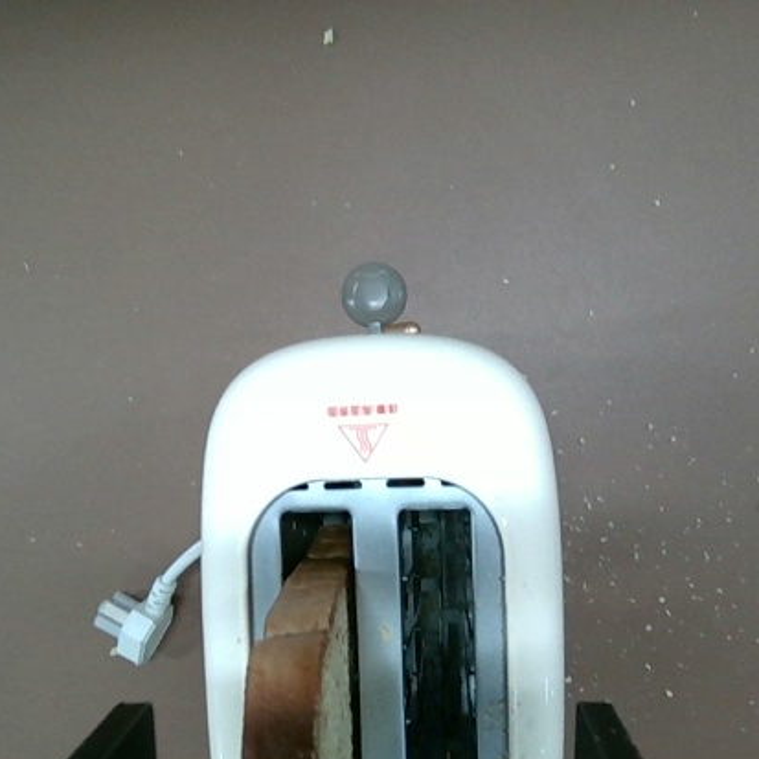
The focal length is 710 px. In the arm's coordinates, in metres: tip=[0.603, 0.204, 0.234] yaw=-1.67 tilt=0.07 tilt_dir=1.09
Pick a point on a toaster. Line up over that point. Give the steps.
Toaster: pixel (379, 552)
Going straight down, the gripper lands at: (400, 610)
Gap right in the image ≈ -0.007 m
Gap up in the image ≈ 0.020 m
Image right, in the arm's axes = (cos(yaw), sin(yaw)) = (cos(-1.67), sin(-1.67)) = (-0.099, -0.995)
Image up, in the arm's axes = (-sin(yaw), cos(yaw)) = (0.995, -0.099)
Move = gap right * image right + gap up * image up = -0.007 * (-0.099, -0.995) + 0.020 * (0.995, -0.099) = (0.021, 0.005) m
Target = tip + move = (0.603, 0.204) + (0.021, 0.005) = (0.624, 0.209) m
Length of the move = sqrt(0.021^2 + 0.005^2) = 0.022 m
Lined up before the move (within 0.02 m)? 0.022 >= 0.02, so no
